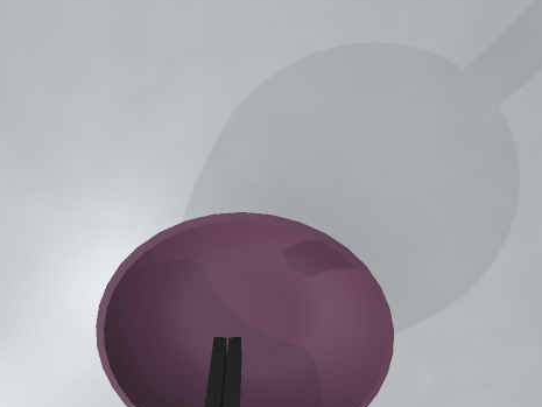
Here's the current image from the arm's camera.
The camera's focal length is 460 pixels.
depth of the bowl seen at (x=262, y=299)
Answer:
The camera is separated from the bowl seen at (x=262, y=299) by 7.5 inches.
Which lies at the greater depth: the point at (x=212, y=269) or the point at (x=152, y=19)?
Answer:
Comparing the point at (x=212, y=269) with the point at (x=152, y=19), the object at greater depth is the point at (x=212, y=269).
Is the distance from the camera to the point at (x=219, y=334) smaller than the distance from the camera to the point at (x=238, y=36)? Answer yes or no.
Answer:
No
